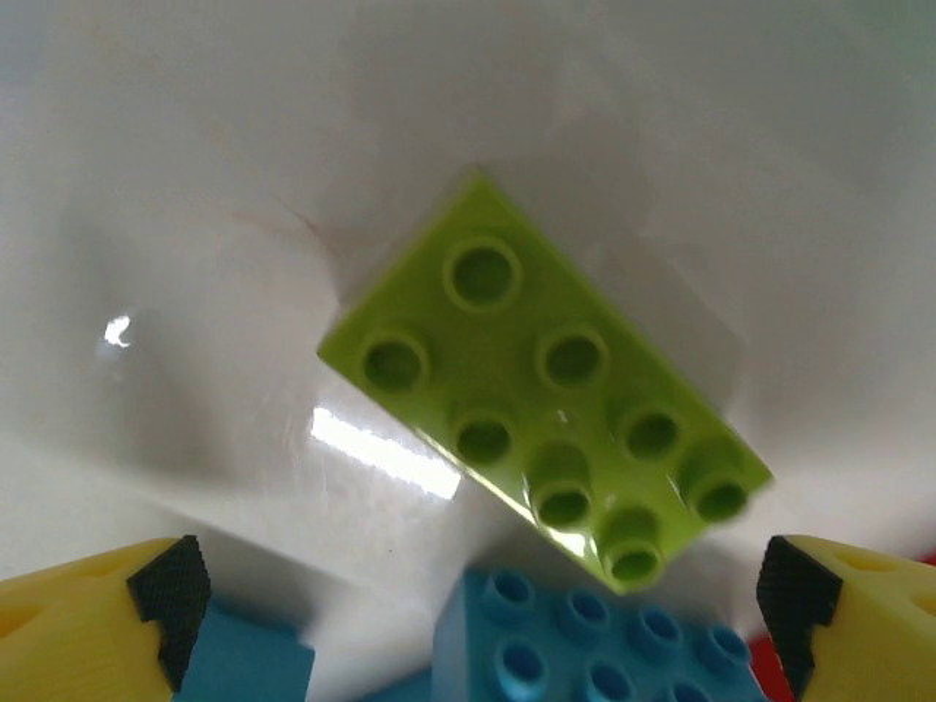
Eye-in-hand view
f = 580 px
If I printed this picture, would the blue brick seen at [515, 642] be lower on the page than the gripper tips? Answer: yes
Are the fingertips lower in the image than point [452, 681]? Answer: no
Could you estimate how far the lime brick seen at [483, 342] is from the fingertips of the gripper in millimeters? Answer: 41 millimeters
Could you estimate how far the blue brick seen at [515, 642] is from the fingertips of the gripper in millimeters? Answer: 17 millimeters
